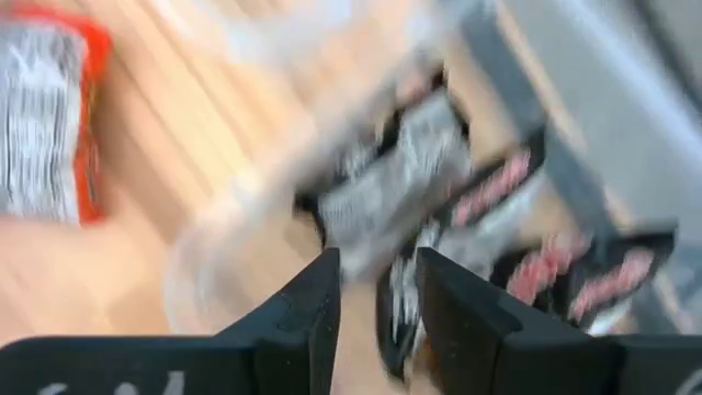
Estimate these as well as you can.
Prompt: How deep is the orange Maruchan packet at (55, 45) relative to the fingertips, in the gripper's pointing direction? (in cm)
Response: about 14.8 cm

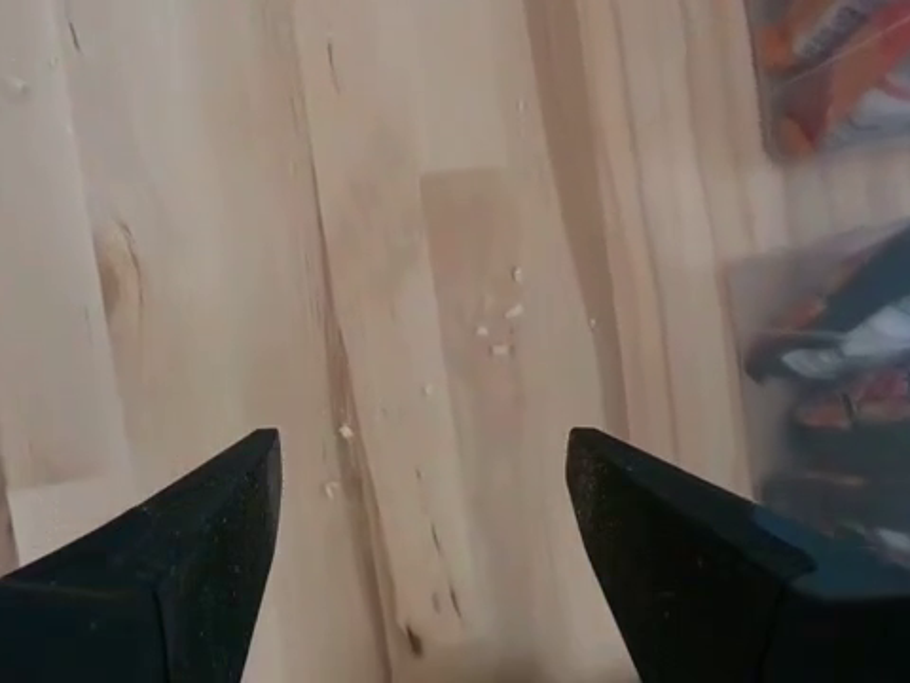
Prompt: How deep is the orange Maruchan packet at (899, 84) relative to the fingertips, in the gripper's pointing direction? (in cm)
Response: about 19.5 cm

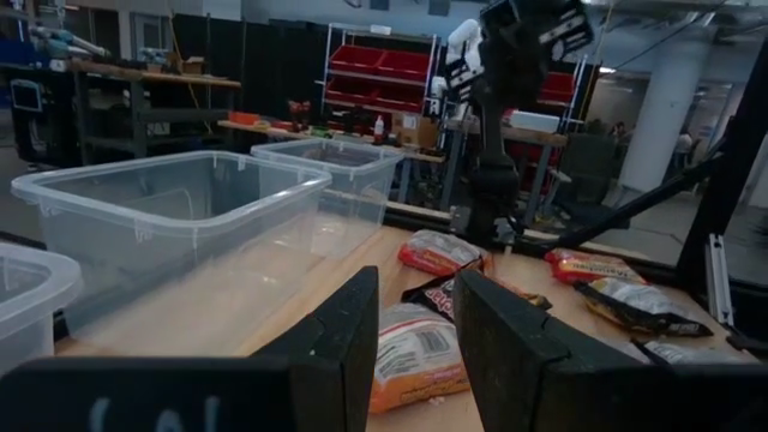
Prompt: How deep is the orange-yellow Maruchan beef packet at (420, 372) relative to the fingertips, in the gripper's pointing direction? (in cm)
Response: about 16.6 cm

